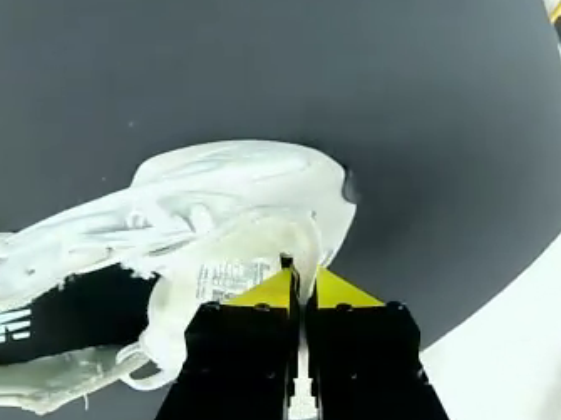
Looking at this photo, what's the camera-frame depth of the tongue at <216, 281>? Roughly 5.8 inches.
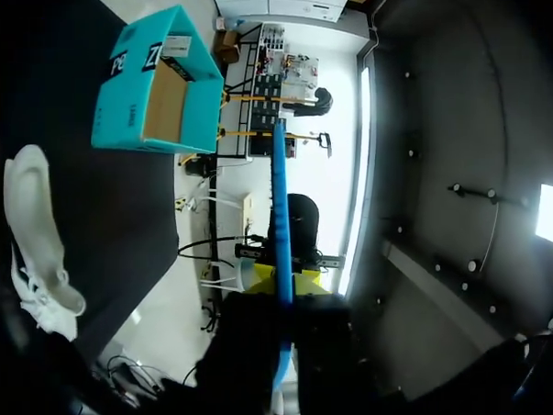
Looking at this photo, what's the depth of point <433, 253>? Roughly 84.2 inches.
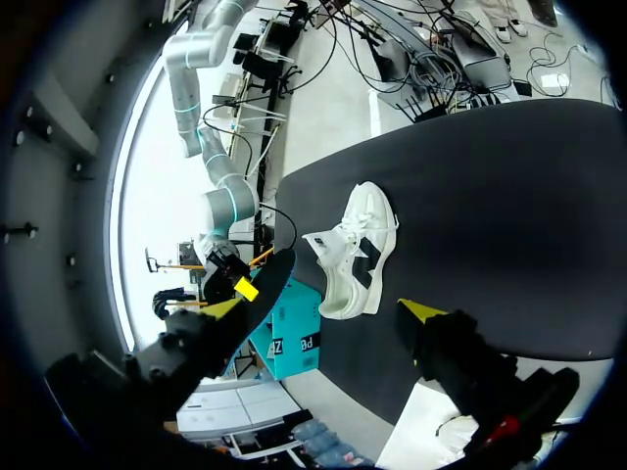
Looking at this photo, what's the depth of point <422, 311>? Roughly 3.1 inches.
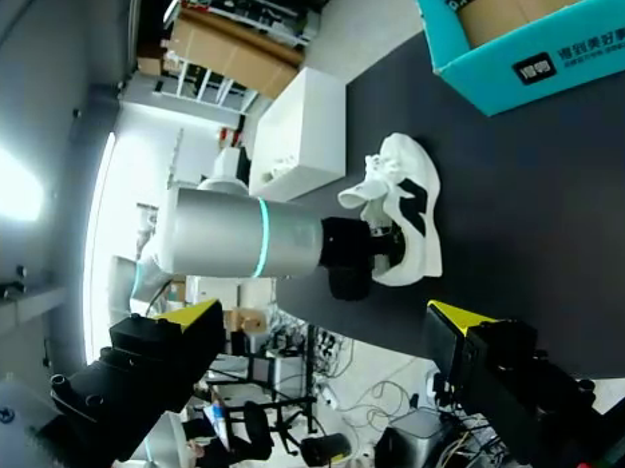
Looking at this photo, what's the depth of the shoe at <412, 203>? Roughly 17.8 inches.
